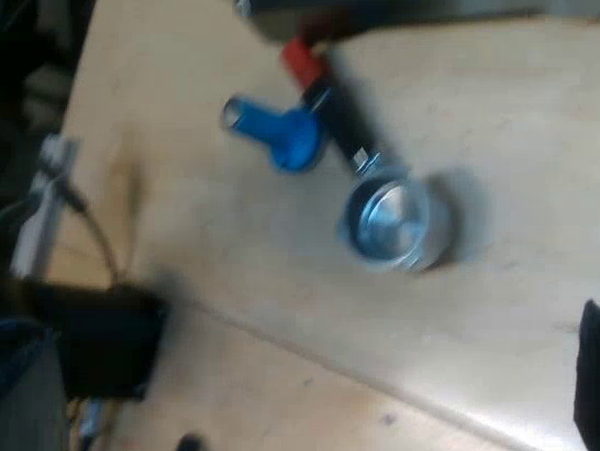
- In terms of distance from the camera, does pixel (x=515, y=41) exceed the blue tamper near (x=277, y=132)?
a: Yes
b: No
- b
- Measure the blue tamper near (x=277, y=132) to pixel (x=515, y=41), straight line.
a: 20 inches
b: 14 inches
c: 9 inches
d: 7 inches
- d
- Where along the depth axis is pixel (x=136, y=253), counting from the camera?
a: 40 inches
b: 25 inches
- b
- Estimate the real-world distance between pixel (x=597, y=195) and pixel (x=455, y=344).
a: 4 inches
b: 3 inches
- a
